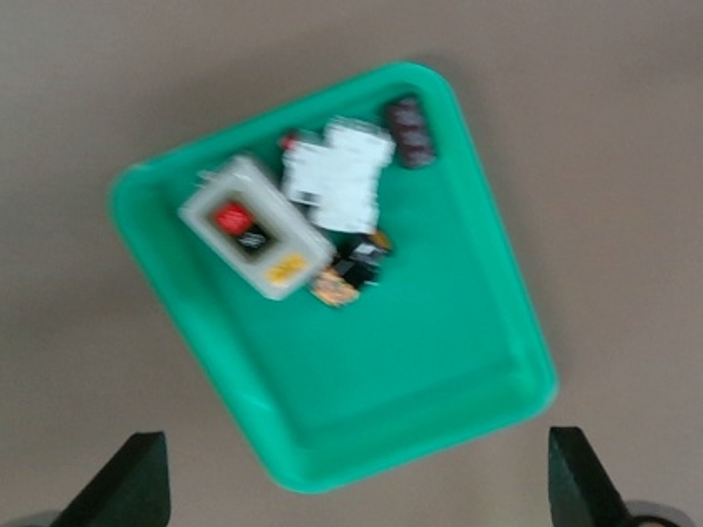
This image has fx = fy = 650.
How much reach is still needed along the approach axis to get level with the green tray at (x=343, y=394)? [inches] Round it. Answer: Estimated 16 inches.
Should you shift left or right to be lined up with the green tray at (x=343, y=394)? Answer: That's left.
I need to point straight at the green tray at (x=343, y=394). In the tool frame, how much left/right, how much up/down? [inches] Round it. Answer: It's 2 inches left and 6 inches down in the gripper's frame.
